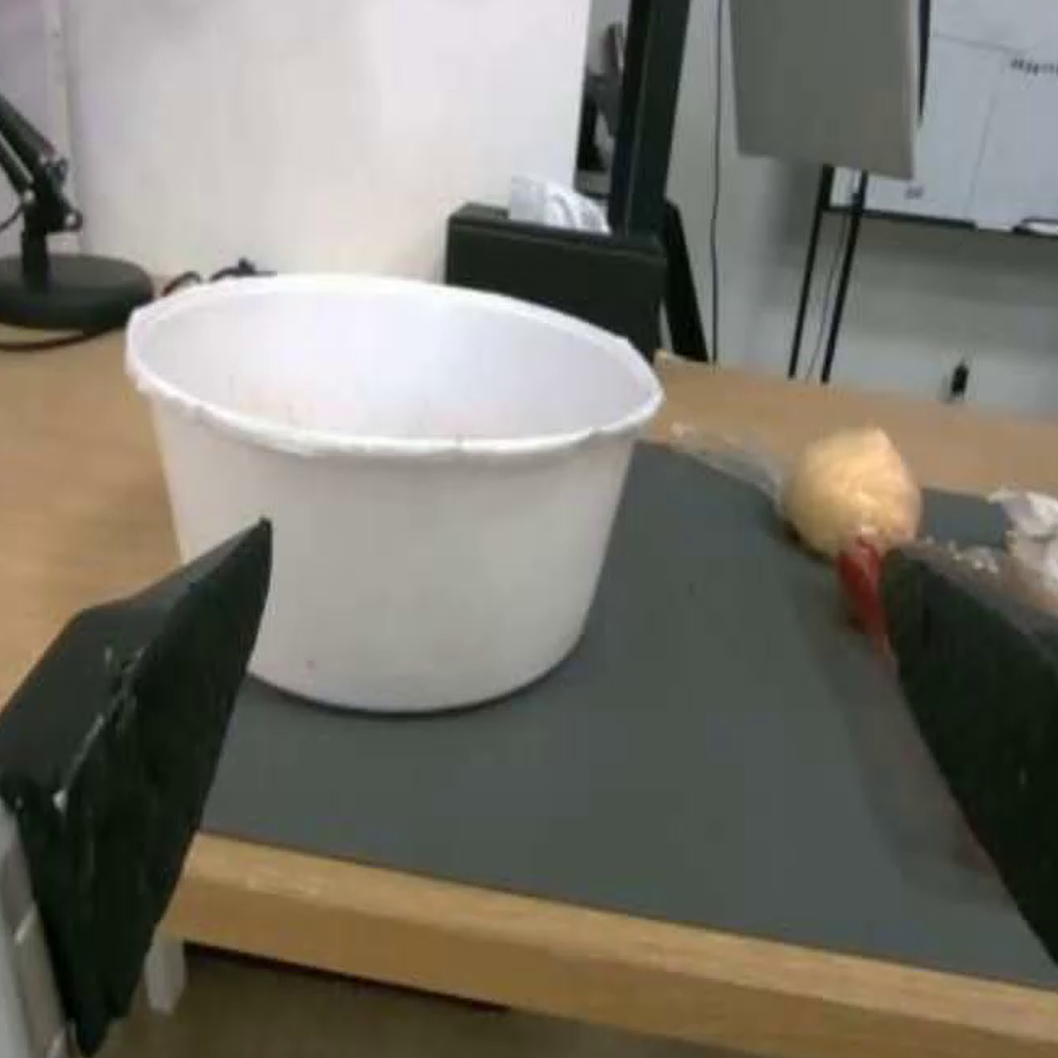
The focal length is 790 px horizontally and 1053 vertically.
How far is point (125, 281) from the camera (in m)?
0.693
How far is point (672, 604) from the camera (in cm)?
40.3
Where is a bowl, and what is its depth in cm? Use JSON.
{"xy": [396, 474], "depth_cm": 25.9}
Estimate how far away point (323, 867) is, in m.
0.260
